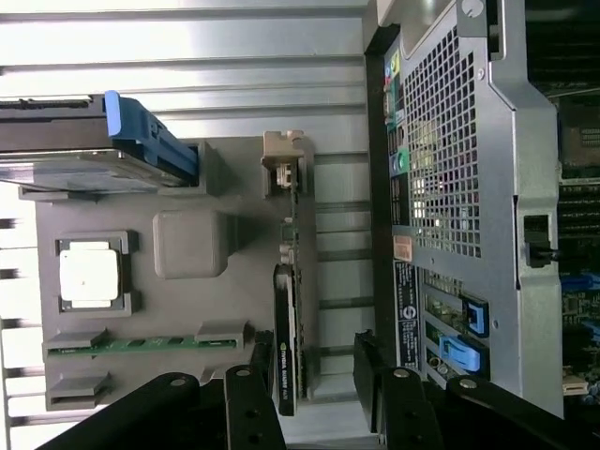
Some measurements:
What's the depth to the spot at (x=245, y=86)? (in cm)
Answer: 29.8 cm
Quick one: depth of the spot at (x=324, y=373)? (in cm)
Answer: 30.8 cm
Where along the depth axis is the spot at (x=248, y=72), counting from the camera? (in cm)
Answer: 29.8 cm
Camera-to-spot at (x=524, y=314) range? (in cm)
Answer: 13.8 cm
Where along the depth axis is the spot at (x=278, y=219), counting from the camera? (in cm)
Answer: 29.7 cm
Need depth of the spot at (x=505, y=257) from the camera. (in cm)
Answer: 14.5 cm
